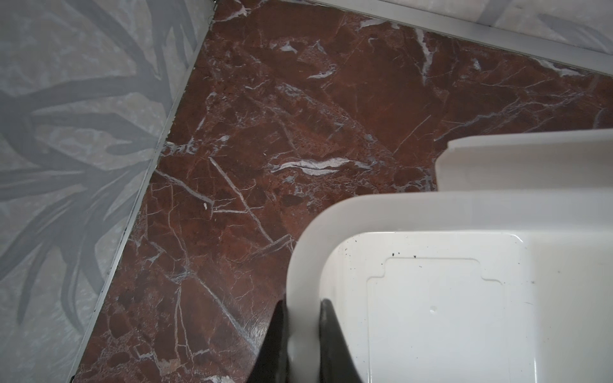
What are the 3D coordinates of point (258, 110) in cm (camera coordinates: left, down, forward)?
(6.3, -10.1, 29.0)

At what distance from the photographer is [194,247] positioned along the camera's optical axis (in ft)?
0.97

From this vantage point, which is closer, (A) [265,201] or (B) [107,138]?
(A) [265,201]

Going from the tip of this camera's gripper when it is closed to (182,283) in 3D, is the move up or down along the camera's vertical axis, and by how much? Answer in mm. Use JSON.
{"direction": "down", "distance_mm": 68}

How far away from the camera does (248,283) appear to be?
276 mm

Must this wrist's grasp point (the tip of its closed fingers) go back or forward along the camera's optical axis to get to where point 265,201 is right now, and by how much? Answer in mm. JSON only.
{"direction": "forward", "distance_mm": 185}

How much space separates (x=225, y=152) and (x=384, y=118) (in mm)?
210

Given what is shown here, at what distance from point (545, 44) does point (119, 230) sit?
639mm

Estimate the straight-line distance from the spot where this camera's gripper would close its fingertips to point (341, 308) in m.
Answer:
0.06

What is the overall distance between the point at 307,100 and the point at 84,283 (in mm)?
443

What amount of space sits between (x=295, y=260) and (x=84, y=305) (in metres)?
0.48

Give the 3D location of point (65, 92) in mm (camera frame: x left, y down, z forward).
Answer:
(278, -106, 249)

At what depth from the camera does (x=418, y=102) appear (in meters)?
0.25

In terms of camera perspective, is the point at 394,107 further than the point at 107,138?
No

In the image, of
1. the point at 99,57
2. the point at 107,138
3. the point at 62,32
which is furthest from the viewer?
the point at 107,138

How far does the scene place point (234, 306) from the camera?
0.912 feet

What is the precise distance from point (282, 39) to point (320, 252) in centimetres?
30.1

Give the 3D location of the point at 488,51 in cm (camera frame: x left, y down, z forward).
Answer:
(-20.8, -14.7, 24.3)

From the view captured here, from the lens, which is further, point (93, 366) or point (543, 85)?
point (93, 366)

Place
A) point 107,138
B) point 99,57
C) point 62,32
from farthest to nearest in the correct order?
point 107,138
point 99,57
point 62,32

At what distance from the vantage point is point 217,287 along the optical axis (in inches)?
11.20

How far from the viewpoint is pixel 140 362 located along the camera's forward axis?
299 millimetres

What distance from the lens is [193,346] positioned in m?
0.28

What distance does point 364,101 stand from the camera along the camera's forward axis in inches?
10.42

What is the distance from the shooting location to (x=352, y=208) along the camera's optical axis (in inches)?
3.45

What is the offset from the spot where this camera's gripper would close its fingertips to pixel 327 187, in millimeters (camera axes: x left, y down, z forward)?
(-28, -55, 172)

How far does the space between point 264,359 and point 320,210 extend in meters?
0.21
